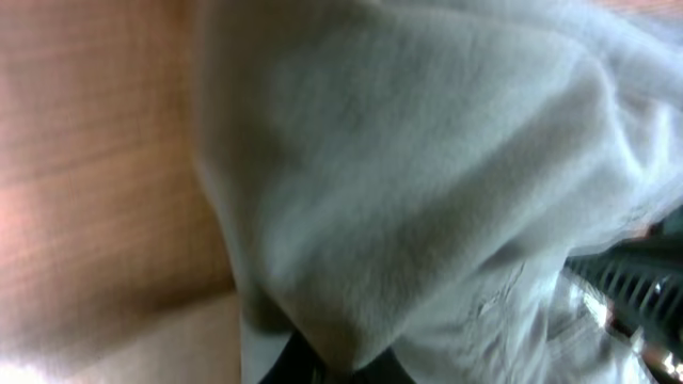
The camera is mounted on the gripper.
- What planar nudge makes the fingers point straight at the grey cloth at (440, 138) (millimeters)? Roughly is fine. Number only. Count right and up as positive.
= +35, +36
- Distance from the jaw tips to the grey cloth along the approach axis (millimeters)? Roughly is fine. Number only.
= 48
